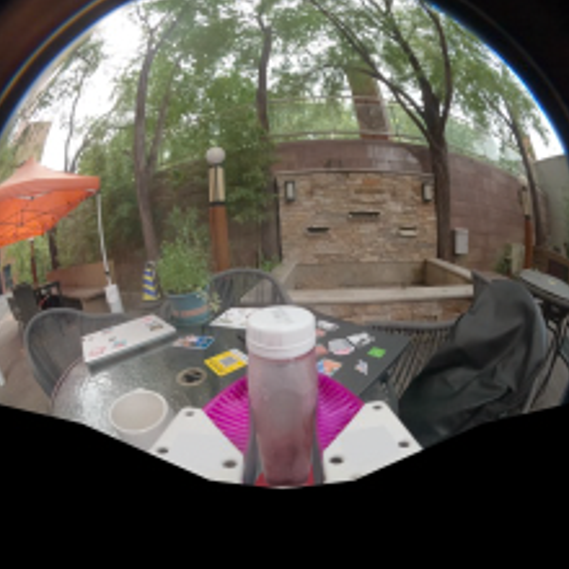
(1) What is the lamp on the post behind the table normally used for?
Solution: Lighting the area after dark
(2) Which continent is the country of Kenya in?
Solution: Kenya is in Africa.
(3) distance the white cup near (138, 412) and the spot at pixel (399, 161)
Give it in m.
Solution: 4.06
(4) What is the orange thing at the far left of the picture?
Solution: It is an orange canopy held up by a pole.
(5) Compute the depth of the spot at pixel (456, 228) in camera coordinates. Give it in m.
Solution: 2.90
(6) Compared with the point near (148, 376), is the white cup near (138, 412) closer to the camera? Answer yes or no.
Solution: Yes.
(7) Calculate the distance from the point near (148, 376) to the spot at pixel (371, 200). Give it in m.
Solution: 3.53
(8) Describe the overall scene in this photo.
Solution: This is an outdoor patio with tall trees, a stone wall feature and woven chairs around a dark table. Colorful stickers or cards and several other items are spread over the tabletop. The view is through a wide, round lens.
